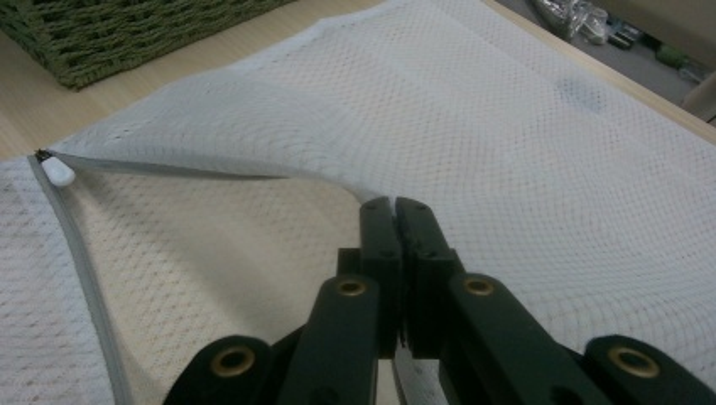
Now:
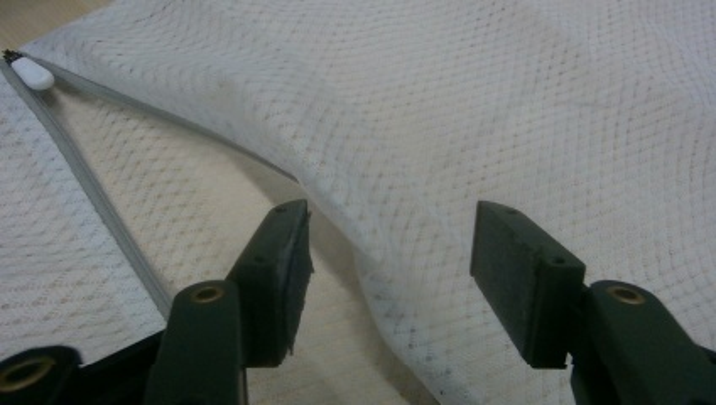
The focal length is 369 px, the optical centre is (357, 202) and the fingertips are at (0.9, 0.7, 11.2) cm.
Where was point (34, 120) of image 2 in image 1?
[51, 215]
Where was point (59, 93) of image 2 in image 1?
[81, 196]
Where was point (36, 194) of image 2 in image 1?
[38, 285]
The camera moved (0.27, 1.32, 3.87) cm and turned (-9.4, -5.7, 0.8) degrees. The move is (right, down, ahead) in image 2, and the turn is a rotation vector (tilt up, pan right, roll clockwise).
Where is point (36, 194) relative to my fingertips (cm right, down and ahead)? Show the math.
Same point in image 1: (38, 285)
Lens distortion: small
Corrected for the turn = (38, 285) rotated by (9.4, 5.7, -0.8) degrees = (104, 223)
Disparity in x = 104 - 36 = 68 px
Pixels from centre = 104 - 357 = -253 px
Depth = (focal length · move right - pixels from centre · move ahead) / disparity = (369 · 0.27 - (-253) · 3.87) / 68 = (99.63 - (-979.11)) / 68 = 1078.74 / 68 = 15.9 cm
Right of the camera ≈ -14.0 cm
Down from the camera ≈ -0.3 cm
From the fingertips = (right, down, depth) - fingertips = (-14.0, -0.3, 15.9) - (0.9, 0.7, 11.2) = (-14.9, -1.0, 4.7) cm
Is that point where the fingertips would close? no
